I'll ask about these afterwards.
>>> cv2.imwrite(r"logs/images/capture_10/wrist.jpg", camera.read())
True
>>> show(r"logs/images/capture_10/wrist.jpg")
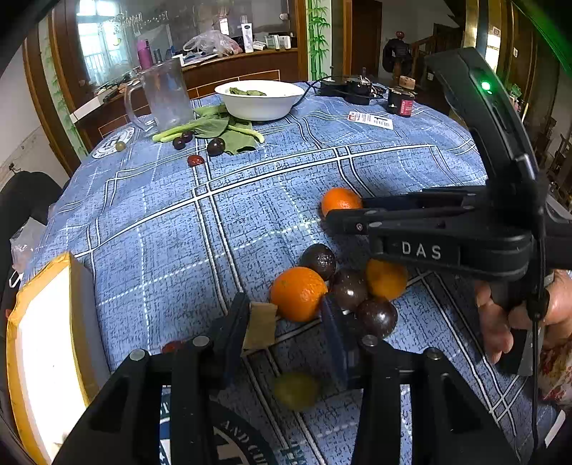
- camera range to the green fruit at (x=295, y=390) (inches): 3.9
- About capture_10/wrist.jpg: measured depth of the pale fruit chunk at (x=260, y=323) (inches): 4.8
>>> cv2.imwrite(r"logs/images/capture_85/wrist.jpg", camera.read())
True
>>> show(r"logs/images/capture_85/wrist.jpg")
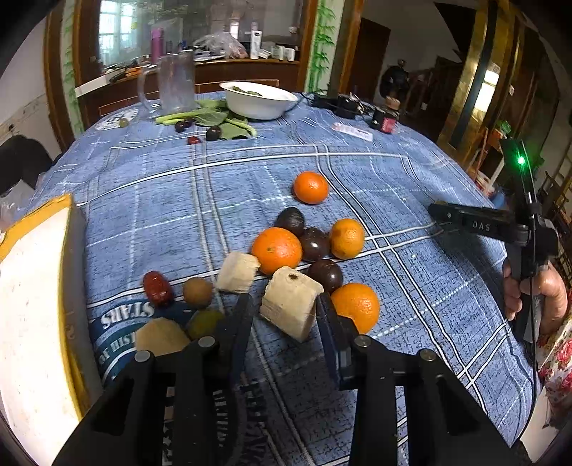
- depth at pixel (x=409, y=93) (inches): 92.2
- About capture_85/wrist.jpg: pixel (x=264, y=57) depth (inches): 32.1
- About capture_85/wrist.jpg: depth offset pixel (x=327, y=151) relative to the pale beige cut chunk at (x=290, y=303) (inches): 7.3
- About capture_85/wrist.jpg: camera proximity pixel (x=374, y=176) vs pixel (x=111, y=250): pixel (x=111, y=250)
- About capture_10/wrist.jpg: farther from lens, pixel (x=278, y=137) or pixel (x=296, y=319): pixel (x=278, y=137)
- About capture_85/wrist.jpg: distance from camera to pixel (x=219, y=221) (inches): 7.5
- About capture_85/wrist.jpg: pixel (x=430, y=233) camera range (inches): 8.6
